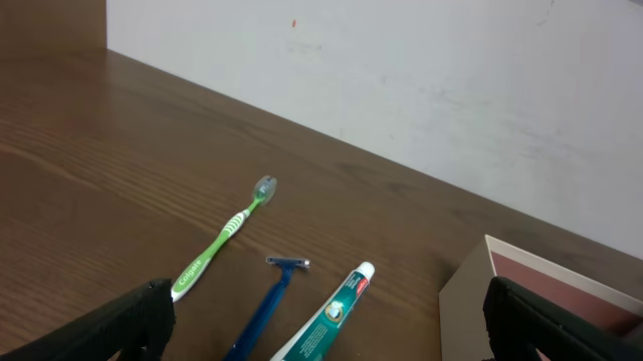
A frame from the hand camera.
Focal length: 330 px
Would a student be correct in claiming the camera is closer to the tube seen at (306, 346) than to the green toothbrush seen at (266, 186)?
Yes.
A scanner reads this picture one horizontal line at a time, beginning with the bottom line. Which of the blue razor seen at (288, 264) or the tube seen at (306, 346) does it reach first?
The tube.
From the camera's view, which side of the gripper, right or left, is the same side the green toothbrush seen at (266, 186) is on?
Left.
